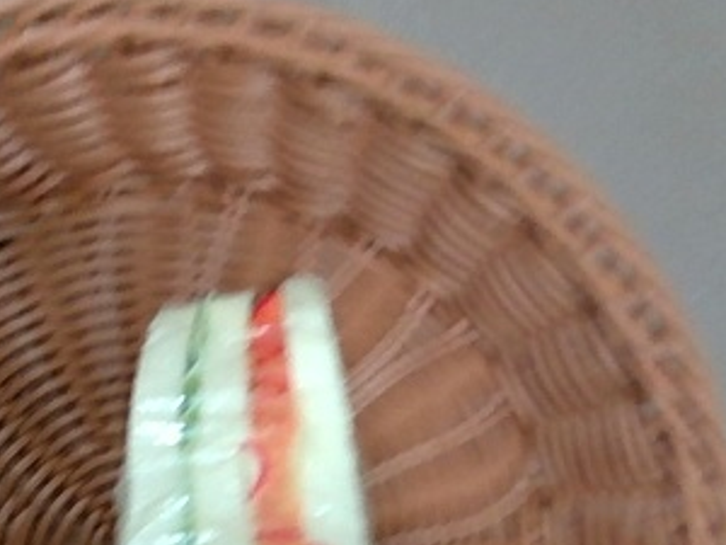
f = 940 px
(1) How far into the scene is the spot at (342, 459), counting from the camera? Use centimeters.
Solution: 20.1 cm
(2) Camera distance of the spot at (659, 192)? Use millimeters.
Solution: 281 mm
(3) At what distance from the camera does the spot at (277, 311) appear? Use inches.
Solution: 9.3 in
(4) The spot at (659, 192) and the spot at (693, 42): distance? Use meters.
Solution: 0.043 m
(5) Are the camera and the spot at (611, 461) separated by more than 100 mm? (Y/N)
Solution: Y
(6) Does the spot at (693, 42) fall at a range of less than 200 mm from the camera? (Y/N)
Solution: N
